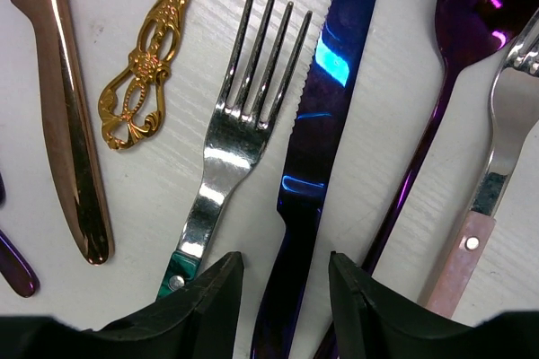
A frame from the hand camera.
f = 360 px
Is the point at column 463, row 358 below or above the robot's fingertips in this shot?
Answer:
In the shot, the point at column 463, row 358 is below the robot's fingertips.
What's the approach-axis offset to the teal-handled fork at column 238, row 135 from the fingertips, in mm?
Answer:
The teal-handled fork at column 238, row 135: 32 millimetres.
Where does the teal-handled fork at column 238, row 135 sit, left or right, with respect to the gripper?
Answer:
The answer is left.
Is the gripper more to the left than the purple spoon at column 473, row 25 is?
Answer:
Yes
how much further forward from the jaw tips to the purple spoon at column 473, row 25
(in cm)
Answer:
About 5.0 centimetres.
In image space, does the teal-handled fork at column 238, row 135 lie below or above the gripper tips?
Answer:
In the picture, the teal-handled fork at column 238, row 135 is above the gripper tips.
